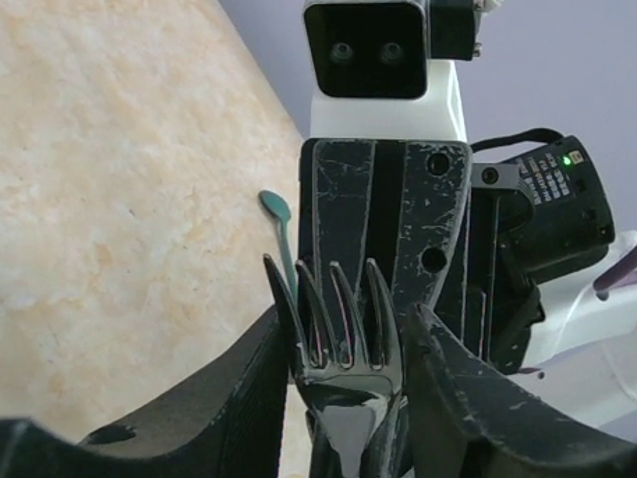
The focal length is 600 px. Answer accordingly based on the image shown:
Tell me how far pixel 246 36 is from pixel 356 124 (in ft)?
2.419

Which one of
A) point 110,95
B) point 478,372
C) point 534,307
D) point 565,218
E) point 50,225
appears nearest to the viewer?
point 478,372

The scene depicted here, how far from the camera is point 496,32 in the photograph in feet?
2.502

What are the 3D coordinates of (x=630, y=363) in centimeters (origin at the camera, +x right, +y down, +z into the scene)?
(23.2, 9.2, 43.4)

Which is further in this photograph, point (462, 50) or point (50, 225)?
point (50, 225)

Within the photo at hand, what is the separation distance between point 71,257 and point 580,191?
0.340m

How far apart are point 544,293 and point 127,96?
42.6 cm

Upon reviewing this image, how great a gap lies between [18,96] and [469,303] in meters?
0.406

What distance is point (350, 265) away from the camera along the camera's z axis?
192mm

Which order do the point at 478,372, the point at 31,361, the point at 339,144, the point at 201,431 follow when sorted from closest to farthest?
the point at 201,431 < the point at 478,372 < the point at 339,144 < the point at 31,361

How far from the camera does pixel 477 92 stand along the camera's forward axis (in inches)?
31.05

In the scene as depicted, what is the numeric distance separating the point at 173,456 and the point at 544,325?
0.308 meters

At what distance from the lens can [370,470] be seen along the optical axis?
146mm

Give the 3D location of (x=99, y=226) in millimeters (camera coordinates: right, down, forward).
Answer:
(-167, -10, 470)

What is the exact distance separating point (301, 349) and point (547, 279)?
21.3 cm

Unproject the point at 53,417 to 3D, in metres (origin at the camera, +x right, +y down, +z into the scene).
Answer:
(-0.159, 0.107, 0.367)

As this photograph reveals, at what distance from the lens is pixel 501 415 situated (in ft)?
0.262

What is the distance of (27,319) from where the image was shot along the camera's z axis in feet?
1.264

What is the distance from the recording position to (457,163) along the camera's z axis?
19.8cm

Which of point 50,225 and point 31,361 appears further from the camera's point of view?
point 50,225

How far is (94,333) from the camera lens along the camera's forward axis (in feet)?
1.373

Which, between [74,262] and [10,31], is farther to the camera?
[10,31]

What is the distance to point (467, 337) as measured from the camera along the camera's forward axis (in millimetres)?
212
